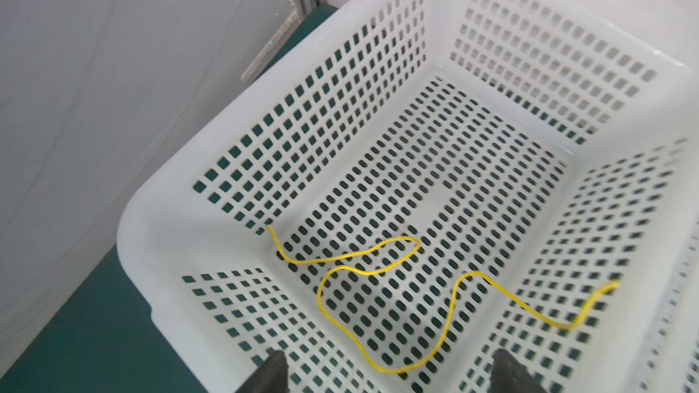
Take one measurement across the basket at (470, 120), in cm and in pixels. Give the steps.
Physical size ≈ 27.0 cm
Edge pixels: (209, 123), (649, 345)
Size in pixels = √((649 - 209)² + (345 - 123)²) = 493 px
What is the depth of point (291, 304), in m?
0.22
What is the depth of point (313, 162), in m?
0.25
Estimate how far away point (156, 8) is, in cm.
23.0
